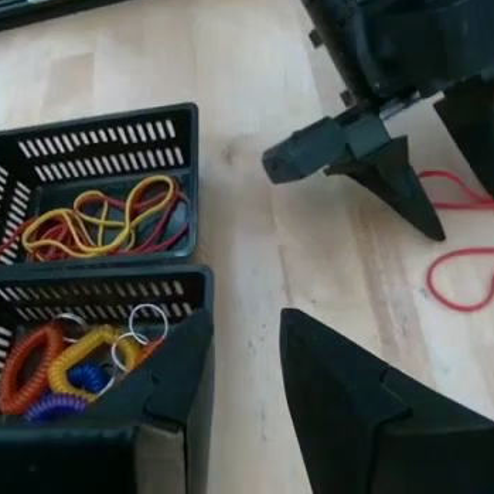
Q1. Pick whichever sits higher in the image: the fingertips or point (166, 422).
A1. The fingertips

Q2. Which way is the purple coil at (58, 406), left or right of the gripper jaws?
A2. Left

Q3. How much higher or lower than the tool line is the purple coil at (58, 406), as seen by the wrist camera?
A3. 11.2 cm down

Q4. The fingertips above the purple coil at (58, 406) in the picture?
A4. Yes

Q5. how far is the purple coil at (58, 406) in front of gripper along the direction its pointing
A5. 10.5 cm

